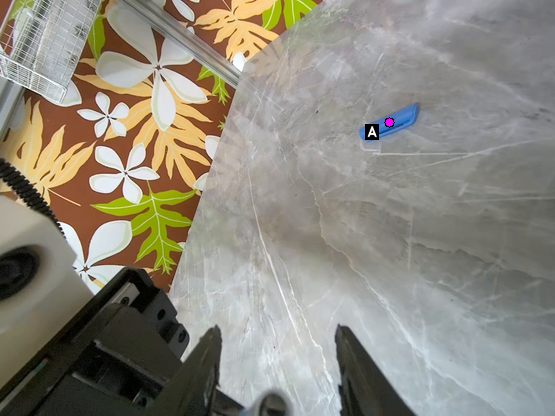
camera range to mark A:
238 mm
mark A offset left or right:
116 mm right
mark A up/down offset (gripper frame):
54 mm up
